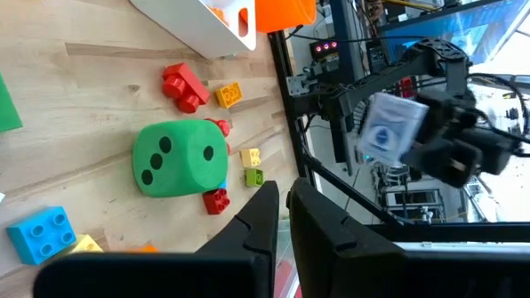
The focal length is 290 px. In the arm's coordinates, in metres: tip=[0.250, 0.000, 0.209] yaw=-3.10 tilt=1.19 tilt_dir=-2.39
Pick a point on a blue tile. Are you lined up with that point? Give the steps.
Blue tile: at (41, 235)
Spot straight below the gripper: (2, 210)
Gap right in the image ≈ 0.020 m
Gap up in the image ≈ -0.018 m
Image right, in the arm's axes = (cos(yaw), sin(yaw)) = (cos(-3.10), sin(-3.10)) = (-0.999, -0.042)
Image up, in the arm's axes = (-sin(yaw), cos(yaw)) = (0.042, -0.999)
Move = gap right · image right + gap up · image up = 0.020 · (-0.999, -0.042) + (-0.018) · (0.042, -0.999) = (-0.021, 0.017) m
New position = tip + move = (0.250, 0.000) + (-0.021, 0.017) = (0.229, 0.017) m
Distance to move = √((-0.021)² + 0.017²) = 0.027 m
Lined up (within 0.02 m)? 0.027 ≥ 0.02, so no
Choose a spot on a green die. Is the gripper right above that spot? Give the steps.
Green die: at (179, 149)
Spot straight below the gripper: (2, 210)
Gap right in the image ≈ 0.105 m
Gap up in the image ≈ 0.063 m
Image right, in the arm's axes = (cos(yaw), sin(yaw)) = (cos(-3.10), sin(-3.10)) = (-0.999, -0.042)
Image up, in the arm's axes = (-sin(yaw), cos(yaw)) = (0.042, -0.999)
Move = gap right · image right + gap up · image up = 0.105 · (-0.999, -0.042) + 0.063 · (0.042, -0.999) = (-0.102, -0.067) m
New position = tip + move = (0.250, 0.000) + (-0.102, -0.067) = (0.148, -0.067) m
Distance to move = √((-0.102)² + (-0.067)²) = 0.122 m
Lined up (within 0.02 m)? 0.122 ≥ 0.02, so no
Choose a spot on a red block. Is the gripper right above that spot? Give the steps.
Red block: at (183, 88)
Spot straight below the gripper: (2, 210)
Gap right in the image ≈ 0.152 m
Gap up in the image ≈ 0.163 m
Image right, in the arm's axes = (cos(yaw), sin(yaw)) = (cos(-3.10), sin(-3.10)) = (-0.999, -0.042)
Image up, in the arm's axes = (-sin(yaw), cos(yaw)) = (0.042, -0.999)
Move = gap right · image right + gap up · image up = 0.152 · (-0.999, -0.042) + 0.163 · (0.042, -0.999) = (-0.145, -0.169) m
New position = tip + move = (0.250, 0.000) + (-0.145, -0.169) = (0.105, -0.169) m
Distance to move = √((-0.145)² + (-0.169)²) = 0.223 m
Lined up (within 0.02 m)? 0.223 ≥ 0.02, so no
